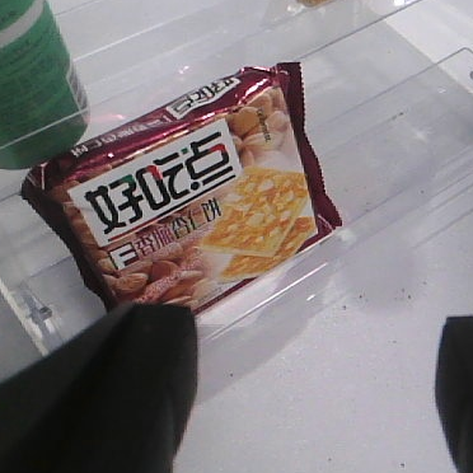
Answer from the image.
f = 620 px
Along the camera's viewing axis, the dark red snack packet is 31.2 cm out.
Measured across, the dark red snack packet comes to 13.7 cm.
